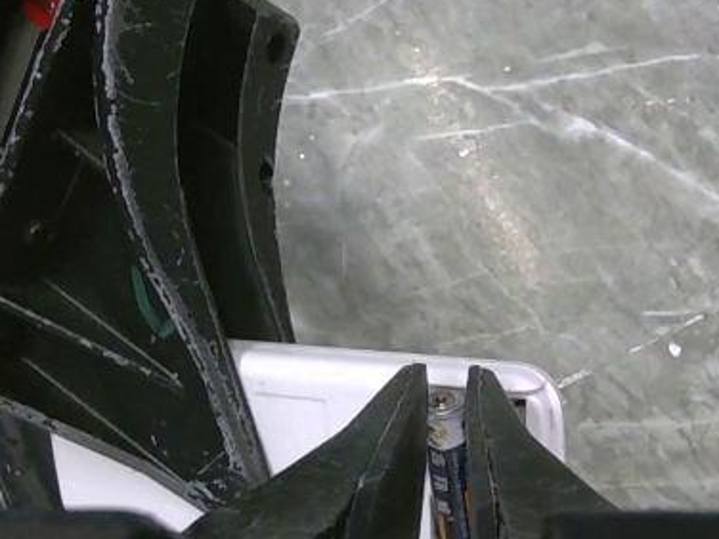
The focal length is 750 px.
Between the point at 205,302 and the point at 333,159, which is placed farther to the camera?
the point at 333,159

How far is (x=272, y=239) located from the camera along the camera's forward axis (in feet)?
0.653

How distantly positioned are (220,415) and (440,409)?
0.052m

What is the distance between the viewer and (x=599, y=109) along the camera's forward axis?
37.3 centimetres

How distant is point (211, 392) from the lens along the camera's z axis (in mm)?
175

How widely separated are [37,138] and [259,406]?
73 mm

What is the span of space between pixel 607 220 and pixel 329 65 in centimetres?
16.2

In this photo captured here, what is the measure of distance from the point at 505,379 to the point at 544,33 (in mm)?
277

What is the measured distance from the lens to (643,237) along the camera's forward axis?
14.16 inches

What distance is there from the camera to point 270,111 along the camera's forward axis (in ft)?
0.651

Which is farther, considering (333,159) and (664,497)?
(333,159)

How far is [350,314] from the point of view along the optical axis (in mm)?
373

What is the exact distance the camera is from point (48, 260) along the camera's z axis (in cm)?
18.0

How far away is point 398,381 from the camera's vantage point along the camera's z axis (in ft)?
0.440

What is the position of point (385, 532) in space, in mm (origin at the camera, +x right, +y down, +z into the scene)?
(3, 34, 96)

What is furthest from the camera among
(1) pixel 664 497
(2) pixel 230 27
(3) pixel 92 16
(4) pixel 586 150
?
(4) pixel 586 150

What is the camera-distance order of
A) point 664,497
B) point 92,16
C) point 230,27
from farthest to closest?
point 664,497 > point 230,27 > point 92,16

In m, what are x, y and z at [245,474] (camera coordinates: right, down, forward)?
(-0.026, 0.047, 0.177)

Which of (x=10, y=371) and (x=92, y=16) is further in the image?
(x=10, y=371)

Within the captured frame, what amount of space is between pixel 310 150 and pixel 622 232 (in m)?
0.162

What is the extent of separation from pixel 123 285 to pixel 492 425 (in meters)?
0.102

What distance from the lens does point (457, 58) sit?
0.387 metres

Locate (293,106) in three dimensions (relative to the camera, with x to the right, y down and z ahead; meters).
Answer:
(-0.032, -0.083, 0.394)
